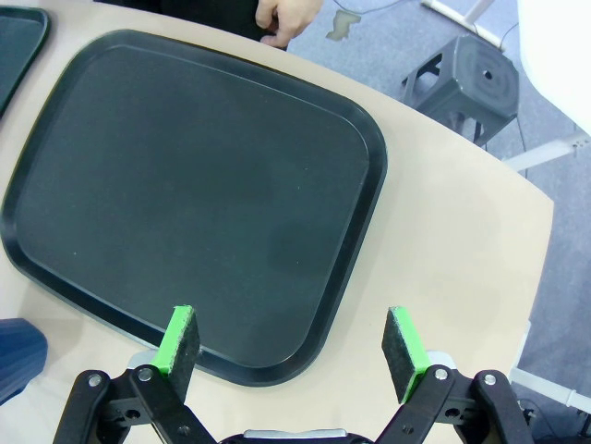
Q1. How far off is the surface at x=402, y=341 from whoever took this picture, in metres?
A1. about 0.111 meters

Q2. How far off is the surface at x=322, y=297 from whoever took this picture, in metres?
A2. about 0.285 meters

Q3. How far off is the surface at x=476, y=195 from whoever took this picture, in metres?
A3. about 0.314 meters

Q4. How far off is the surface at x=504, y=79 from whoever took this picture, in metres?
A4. about 0.864 meters

